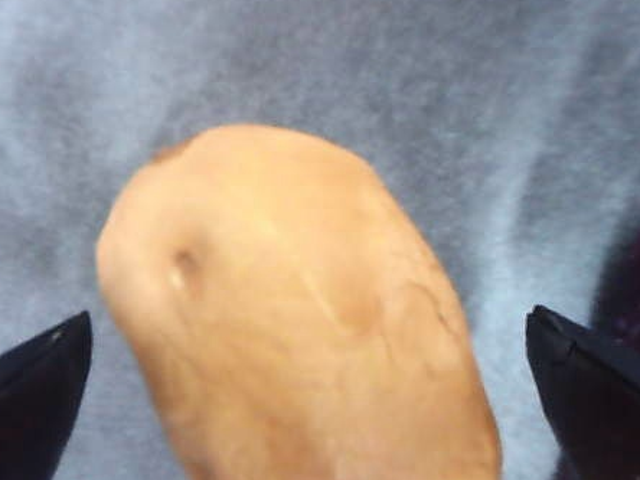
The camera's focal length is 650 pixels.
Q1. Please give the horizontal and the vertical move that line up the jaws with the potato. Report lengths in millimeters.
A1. Left 3 millimetres / up 19 millimetres.

